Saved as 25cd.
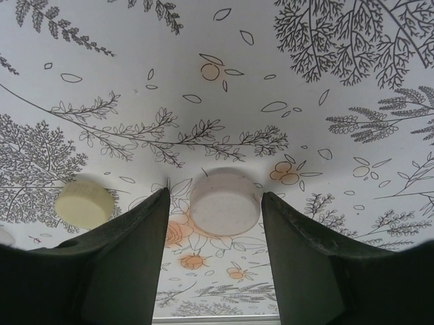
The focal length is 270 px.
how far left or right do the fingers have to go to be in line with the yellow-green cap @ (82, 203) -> 73 millimetres to the left.
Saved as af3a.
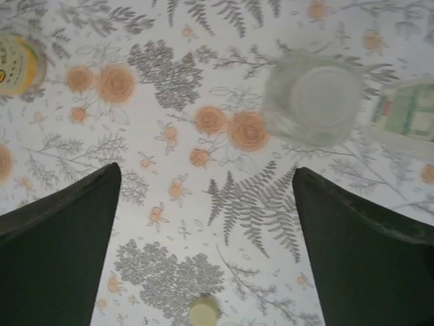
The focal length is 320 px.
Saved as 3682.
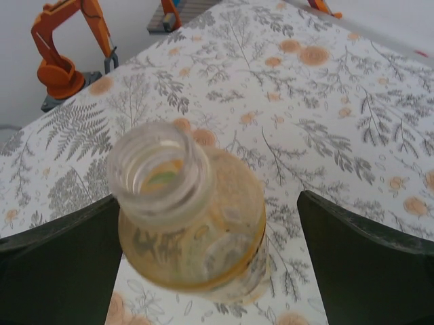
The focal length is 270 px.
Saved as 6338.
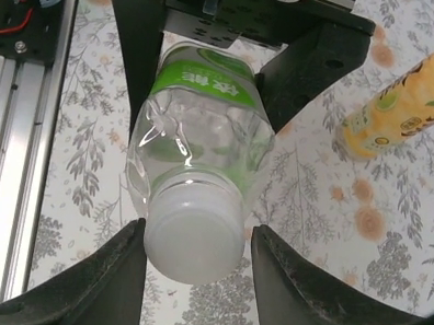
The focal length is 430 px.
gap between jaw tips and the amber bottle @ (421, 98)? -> 360 millimetres.
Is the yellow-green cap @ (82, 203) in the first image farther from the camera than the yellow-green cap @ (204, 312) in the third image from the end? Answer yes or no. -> No.
